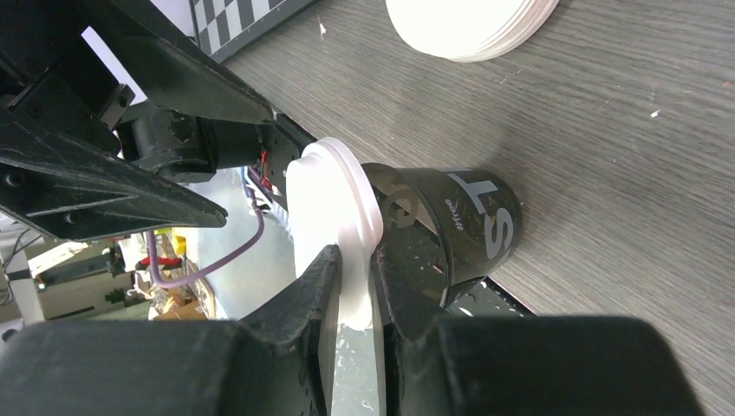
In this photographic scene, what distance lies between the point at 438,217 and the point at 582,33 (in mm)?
119

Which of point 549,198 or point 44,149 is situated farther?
point 549,198

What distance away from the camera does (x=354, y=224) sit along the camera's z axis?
0.137 metres

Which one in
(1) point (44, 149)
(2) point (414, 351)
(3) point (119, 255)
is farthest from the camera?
(3) point (119, 255)

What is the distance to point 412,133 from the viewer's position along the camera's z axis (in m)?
0.281

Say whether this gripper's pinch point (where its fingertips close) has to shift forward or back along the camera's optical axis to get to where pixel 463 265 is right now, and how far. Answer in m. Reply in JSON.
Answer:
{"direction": "forward", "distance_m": 0.025}

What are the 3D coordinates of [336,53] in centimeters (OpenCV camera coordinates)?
(-2.3, -14.1, 33.0)

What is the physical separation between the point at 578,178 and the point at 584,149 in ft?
0.051

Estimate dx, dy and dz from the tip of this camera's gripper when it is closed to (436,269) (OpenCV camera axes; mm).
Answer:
(35, 6, 14)

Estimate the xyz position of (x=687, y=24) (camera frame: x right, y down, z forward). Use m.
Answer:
(0.134, -0.077, 0.153)

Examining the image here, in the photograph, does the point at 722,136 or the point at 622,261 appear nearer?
the point at 722,136

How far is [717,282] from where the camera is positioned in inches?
6.34

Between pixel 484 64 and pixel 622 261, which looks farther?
pixel 484 64

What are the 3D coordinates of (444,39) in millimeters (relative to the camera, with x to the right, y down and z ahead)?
(42, -91, 195)

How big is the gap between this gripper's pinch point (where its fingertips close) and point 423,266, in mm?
32

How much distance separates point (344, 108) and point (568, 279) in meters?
0.225

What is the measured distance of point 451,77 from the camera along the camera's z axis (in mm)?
245

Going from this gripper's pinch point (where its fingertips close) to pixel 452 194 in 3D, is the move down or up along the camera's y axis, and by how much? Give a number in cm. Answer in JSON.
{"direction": "up", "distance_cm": 2.7}

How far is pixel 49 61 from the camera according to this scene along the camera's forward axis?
16.1 centimetres

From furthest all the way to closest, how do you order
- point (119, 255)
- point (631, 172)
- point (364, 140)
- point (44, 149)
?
point (119, 255)
point (364, 140)
point (631, 172)
point (44, 149)

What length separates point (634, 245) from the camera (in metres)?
0.182

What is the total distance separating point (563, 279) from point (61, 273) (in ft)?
4.832

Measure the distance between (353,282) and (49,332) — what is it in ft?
0.380

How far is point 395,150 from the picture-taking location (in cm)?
29.7

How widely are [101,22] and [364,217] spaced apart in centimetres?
14.9

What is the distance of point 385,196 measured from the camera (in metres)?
0.158

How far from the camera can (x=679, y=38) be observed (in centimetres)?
15.5
